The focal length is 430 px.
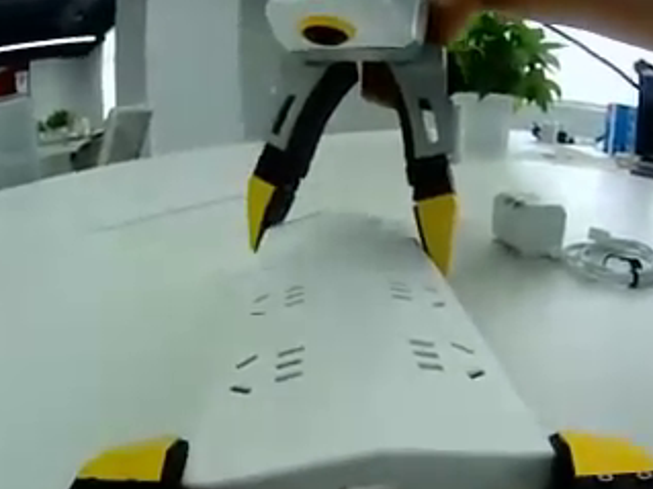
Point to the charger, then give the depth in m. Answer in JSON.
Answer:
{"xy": [525, 224], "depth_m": 0.262}

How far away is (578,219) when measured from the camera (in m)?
0.358

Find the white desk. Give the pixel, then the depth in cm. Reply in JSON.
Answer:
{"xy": [11, 406], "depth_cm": 13.7}

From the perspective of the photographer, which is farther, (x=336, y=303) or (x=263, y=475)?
(x=336, y=303)

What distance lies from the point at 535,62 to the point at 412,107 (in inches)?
32.29

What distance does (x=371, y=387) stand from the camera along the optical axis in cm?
10.2

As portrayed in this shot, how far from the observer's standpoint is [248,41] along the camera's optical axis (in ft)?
11.854

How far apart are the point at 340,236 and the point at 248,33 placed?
3927mm

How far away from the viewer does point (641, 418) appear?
117 mm

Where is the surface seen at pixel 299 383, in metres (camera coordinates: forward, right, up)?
(0.110, -0.007, -0.036)

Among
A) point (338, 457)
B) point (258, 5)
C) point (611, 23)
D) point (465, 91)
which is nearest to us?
point (338, 457)

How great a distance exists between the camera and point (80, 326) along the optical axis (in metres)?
0.205

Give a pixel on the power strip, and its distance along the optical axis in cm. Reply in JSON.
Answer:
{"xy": [365, 381], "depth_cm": 10.5}

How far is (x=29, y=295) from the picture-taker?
241mm

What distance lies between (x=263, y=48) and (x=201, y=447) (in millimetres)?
3881

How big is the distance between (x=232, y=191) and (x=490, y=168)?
39.3 centimetres

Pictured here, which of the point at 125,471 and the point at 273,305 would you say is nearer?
the point at 125,471

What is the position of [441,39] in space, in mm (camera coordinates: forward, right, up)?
(239, 69, 126)

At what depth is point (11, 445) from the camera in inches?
4.58

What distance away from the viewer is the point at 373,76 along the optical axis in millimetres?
255
